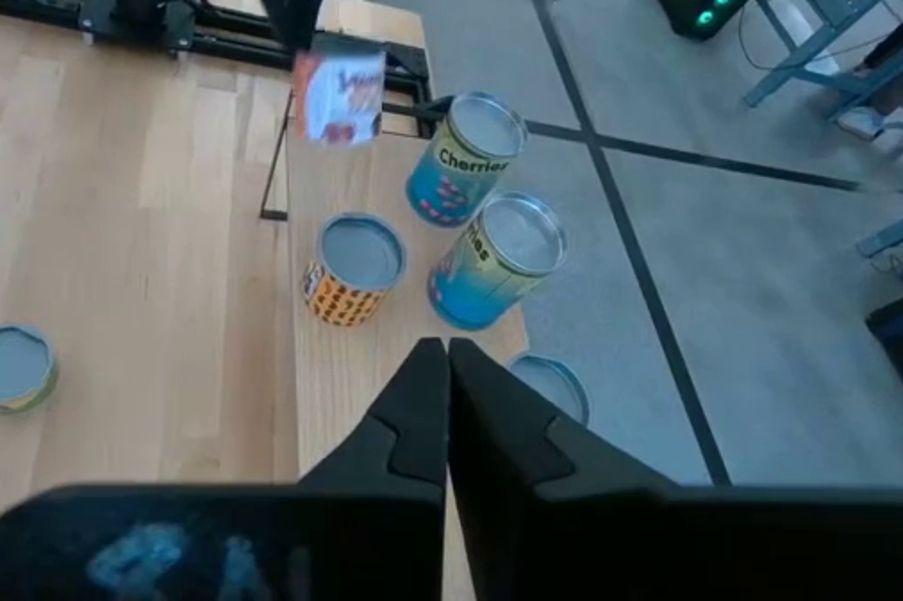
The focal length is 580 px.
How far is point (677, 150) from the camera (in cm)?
257.4
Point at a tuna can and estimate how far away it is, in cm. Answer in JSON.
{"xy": [356, 270], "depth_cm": 39.9}
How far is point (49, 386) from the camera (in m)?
0.471
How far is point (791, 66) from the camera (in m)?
2.983
